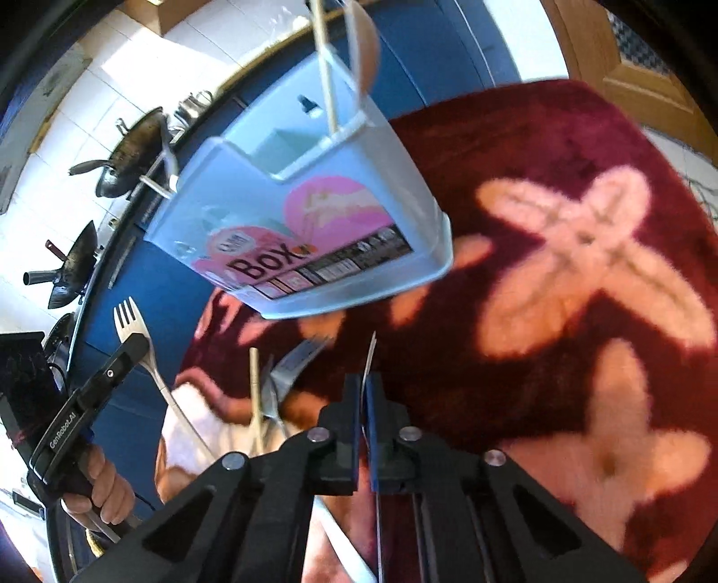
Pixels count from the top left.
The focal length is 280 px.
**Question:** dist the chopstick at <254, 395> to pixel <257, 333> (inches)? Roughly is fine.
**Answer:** Around 3 inches.

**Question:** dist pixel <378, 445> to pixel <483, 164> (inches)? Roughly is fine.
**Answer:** Around 9 inches.

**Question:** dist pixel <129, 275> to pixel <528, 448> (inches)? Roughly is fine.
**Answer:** Around 31 inches.

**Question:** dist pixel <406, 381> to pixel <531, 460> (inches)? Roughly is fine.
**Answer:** Around 3 inches.

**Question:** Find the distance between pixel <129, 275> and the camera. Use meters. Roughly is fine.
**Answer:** I'd say 0.50 meters.

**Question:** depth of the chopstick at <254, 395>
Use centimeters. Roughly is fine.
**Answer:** It's 18 centimeters away.

